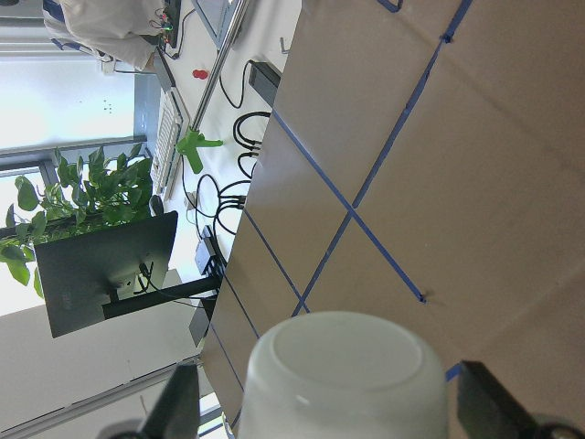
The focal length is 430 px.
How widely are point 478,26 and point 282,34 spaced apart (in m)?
0.44

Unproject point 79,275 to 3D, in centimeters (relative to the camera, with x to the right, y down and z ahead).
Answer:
(-51.5, 13.5, 101.6)

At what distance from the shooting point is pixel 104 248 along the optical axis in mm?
992

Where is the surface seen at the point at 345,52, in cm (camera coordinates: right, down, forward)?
(6.6, -21.4, 54.4)

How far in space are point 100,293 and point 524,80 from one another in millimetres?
1076

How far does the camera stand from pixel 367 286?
607 millimetres

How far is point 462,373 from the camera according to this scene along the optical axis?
140mm

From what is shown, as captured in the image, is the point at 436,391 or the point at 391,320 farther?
the point at 391,320

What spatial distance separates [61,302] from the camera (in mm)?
1061

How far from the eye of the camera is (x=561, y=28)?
0.34m

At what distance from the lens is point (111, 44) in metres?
1.47

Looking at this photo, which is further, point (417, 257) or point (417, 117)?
point (417, 257)

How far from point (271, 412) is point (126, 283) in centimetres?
112.1

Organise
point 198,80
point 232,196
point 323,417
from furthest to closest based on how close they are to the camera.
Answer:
point 198,80 → point 232,196 → point 323,417

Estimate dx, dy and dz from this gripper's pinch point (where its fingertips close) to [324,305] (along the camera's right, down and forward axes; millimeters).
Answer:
(39, 85, 550)

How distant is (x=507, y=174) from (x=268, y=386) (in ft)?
1.17

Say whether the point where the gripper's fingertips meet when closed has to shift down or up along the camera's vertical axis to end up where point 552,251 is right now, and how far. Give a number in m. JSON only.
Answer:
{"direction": "up", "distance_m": 0.029}

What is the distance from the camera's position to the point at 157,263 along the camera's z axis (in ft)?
3.81

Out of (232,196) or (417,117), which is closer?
(417,117)

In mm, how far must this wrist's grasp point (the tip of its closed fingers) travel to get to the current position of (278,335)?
40

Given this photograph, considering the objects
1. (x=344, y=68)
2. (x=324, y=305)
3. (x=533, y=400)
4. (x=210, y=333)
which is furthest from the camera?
(x=210, y=333)

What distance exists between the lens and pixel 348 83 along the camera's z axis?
552mm

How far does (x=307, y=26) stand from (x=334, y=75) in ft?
0.28

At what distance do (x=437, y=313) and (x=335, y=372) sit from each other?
0.42 metres

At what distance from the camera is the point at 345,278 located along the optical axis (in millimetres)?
648

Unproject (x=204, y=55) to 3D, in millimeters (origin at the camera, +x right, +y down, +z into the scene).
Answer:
(-221, -402, 1041)

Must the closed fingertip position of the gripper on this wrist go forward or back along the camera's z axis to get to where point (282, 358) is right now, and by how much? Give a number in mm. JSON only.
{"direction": "back", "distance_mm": 34}
